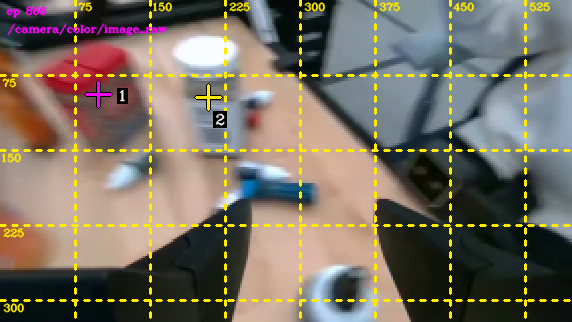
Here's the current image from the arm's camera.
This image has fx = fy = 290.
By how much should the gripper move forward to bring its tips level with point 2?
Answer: 13.8 centimeters.
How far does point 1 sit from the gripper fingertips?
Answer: 23.5 centimeters.
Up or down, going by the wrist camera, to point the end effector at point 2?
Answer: Up.
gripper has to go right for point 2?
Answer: No.
